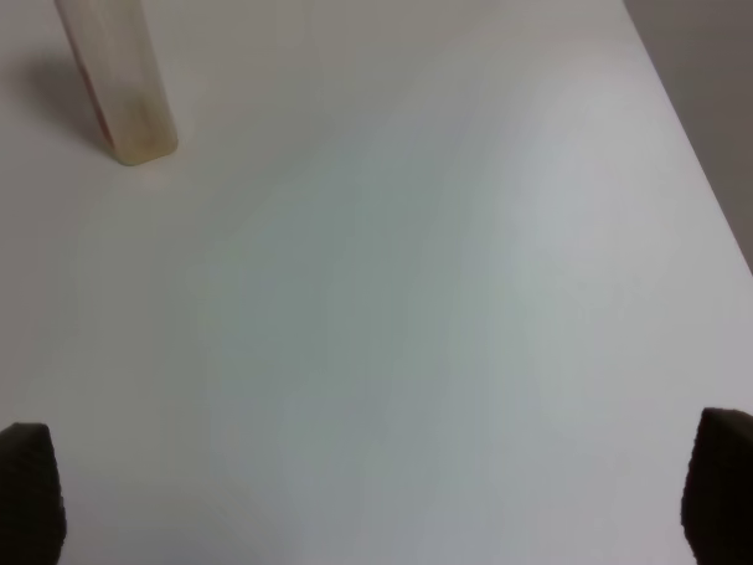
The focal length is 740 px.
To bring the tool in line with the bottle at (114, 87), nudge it left.
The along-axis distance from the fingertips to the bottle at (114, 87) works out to 14.2 inches.
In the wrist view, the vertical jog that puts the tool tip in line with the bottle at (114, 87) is 0.9 inches up.
